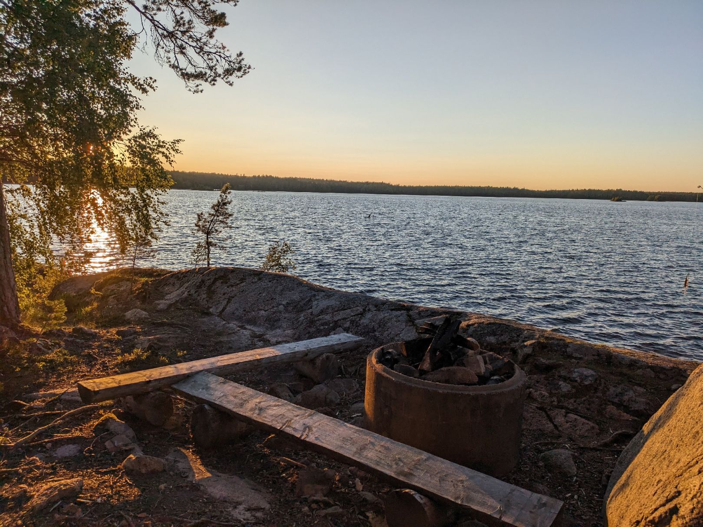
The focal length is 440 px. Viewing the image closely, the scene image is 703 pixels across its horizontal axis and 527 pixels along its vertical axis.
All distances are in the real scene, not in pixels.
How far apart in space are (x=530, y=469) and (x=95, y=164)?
734cm

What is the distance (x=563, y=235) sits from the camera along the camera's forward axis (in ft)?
164

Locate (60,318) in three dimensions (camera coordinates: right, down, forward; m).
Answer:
(-5.63, 1.07, 8.57)

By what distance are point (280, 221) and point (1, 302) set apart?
50.8m

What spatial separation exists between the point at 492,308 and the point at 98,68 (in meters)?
15.1

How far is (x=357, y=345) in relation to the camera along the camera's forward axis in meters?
6.21

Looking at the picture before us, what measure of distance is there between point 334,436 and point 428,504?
94 cm

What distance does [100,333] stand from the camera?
7.47 m

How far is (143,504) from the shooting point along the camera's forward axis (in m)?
3.10

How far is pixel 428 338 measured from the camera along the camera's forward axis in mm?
4469

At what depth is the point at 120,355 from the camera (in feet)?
21.2

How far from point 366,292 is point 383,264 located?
27.1ft

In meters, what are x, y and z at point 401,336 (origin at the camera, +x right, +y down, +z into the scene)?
(0.72, 1.06, 6.40)

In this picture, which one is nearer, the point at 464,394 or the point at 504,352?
the point at 464,394

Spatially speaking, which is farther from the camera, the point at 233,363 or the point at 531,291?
the point at 531,291

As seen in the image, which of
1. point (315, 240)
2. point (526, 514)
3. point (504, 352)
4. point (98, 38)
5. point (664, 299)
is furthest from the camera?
point (315, 240)

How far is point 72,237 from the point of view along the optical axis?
896cm

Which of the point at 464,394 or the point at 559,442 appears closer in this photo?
the point at 464,394

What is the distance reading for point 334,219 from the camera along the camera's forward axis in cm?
6725

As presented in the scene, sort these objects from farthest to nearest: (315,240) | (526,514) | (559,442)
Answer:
(315,240)
(559,442)
(526,514)

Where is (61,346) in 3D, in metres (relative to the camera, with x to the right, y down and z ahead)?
(-4.32, 1.24, 6.59)

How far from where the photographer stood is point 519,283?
2272 cm

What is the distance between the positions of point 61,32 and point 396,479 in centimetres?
717
